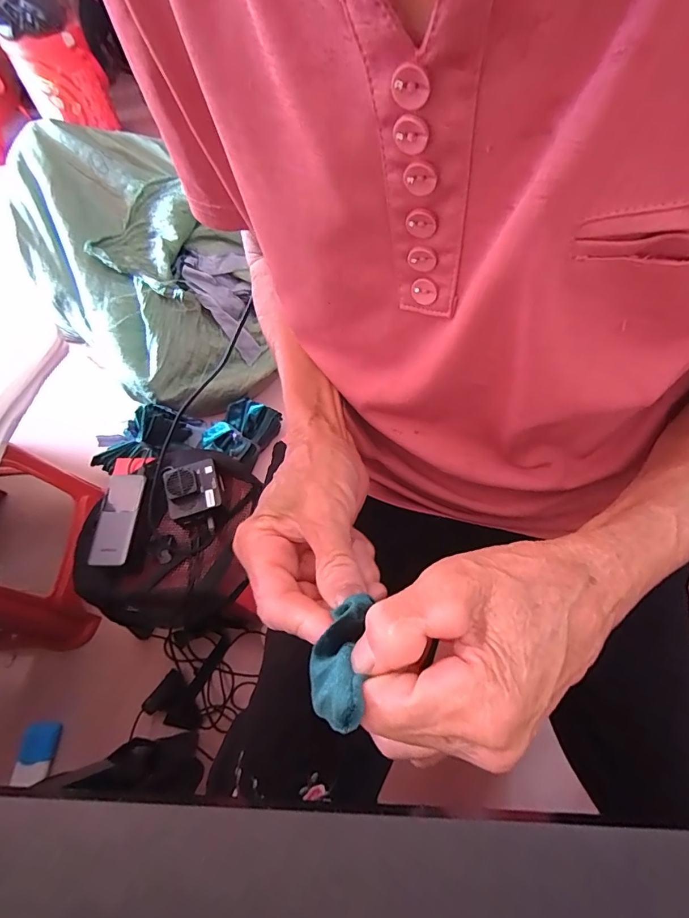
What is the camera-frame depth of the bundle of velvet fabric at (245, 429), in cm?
104.3
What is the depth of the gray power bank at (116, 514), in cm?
59.7
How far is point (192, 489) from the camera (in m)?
0.603
